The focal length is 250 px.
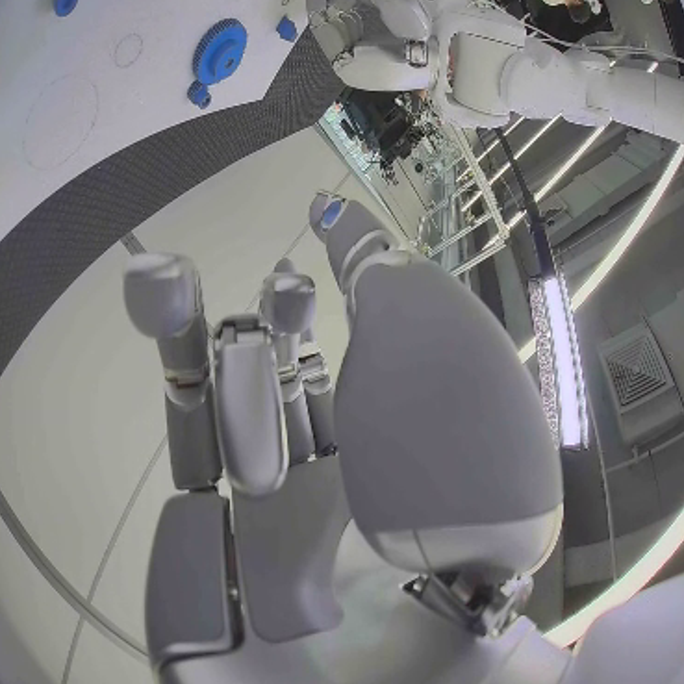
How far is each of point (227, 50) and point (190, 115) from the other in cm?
9.4

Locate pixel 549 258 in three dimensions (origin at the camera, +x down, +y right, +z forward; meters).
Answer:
(-0.170, 0.571, 0.527)

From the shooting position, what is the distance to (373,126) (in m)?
1.640

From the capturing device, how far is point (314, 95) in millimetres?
483

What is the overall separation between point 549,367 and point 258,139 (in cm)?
81.9

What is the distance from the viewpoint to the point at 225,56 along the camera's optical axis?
0.162 metres

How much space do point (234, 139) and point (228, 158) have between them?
0.165 feet

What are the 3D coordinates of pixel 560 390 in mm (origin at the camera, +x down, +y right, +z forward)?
(111, 528, 469)

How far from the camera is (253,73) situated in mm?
247

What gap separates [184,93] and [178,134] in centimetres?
6.7

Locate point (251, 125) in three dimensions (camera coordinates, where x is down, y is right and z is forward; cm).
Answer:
(-31.3, -17.4, 37.5)

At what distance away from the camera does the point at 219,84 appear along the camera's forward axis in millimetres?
216

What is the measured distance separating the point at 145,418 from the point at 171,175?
1.009 metres

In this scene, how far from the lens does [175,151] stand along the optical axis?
0.253 metres

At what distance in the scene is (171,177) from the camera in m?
0.289

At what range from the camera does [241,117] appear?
1.072 feet

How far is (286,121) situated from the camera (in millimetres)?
493
